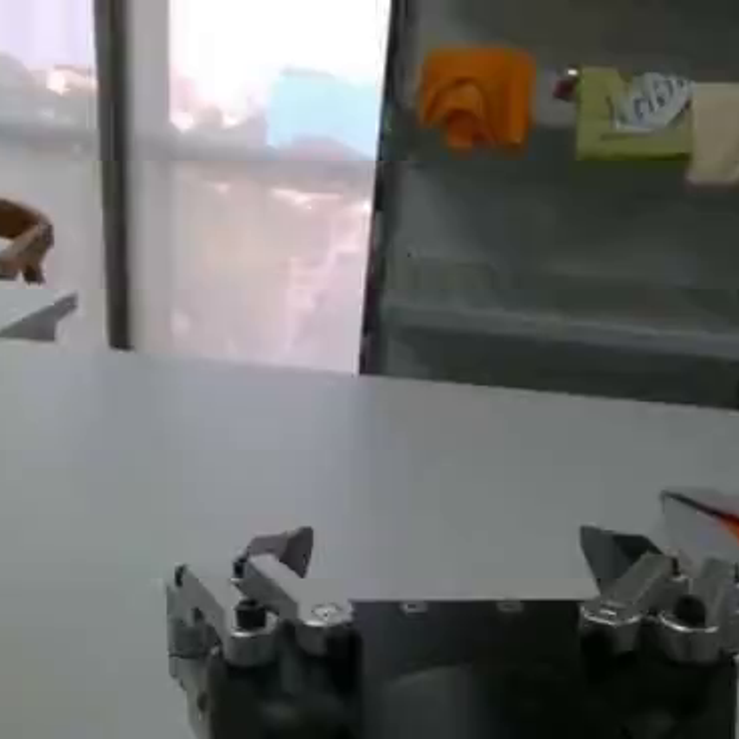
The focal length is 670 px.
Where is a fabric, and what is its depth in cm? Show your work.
Position in the image: (476, 81)
Endpoints: (418, 99), (529, 99)
Size in pixels = 529 - 418 = 111 px
Physical size: about 17.9 cm
Depth = focal length * physical size / size in pixels = 670 * 17.9 / 111 = 108.0 cm
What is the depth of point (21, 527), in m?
0.37
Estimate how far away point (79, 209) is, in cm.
176.0
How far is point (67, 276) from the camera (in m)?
1.82
